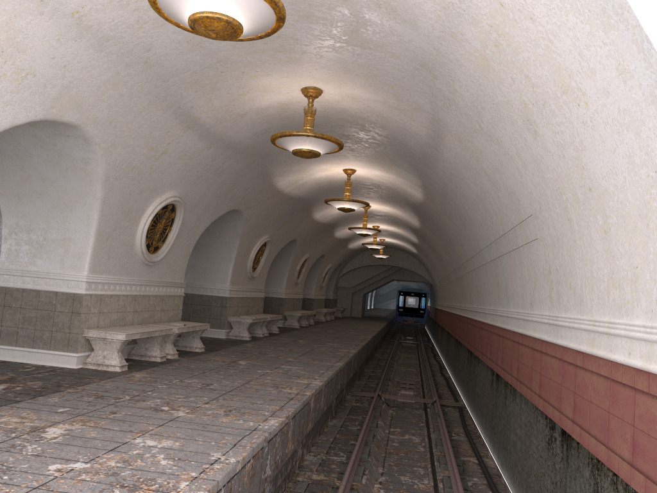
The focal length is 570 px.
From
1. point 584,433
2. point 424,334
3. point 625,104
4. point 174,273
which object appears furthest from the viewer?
point 424,334

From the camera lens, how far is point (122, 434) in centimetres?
450

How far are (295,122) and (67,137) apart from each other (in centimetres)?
366

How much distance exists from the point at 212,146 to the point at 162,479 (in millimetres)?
6183

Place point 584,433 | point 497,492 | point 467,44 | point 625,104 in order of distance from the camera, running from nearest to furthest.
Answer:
point 625,104 < point 584,433 < point 467,44 < point 497,492

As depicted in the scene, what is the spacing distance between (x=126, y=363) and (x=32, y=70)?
399 centimetres

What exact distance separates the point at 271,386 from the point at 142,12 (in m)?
4.56

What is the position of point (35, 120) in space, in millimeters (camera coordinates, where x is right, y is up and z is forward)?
(-2935, 1263, 5701)

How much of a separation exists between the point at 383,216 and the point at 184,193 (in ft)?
34.5

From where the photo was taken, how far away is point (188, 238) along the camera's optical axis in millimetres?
10505

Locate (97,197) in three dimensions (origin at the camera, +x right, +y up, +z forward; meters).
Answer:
(-3.00, 0.64, 7.38)

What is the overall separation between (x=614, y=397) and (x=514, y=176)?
271 cm

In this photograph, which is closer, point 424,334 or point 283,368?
point 283,368

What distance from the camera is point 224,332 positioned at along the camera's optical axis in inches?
527

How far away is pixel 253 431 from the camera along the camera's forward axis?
4.95 meters

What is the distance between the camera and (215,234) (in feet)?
43.6

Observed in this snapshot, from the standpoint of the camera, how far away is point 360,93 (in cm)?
761

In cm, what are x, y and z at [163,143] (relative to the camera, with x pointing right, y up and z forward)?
(-228, 142, 787)

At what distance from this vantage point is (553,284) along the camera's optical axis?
5.25 meters

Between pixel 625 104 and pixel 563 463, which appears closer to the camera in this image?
pixel 625 104

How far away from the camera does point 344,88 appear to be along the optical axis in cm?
757

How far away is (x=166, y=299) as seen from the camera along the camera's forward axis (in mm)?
10058

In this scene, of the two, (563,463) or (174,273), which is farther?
(174,273)
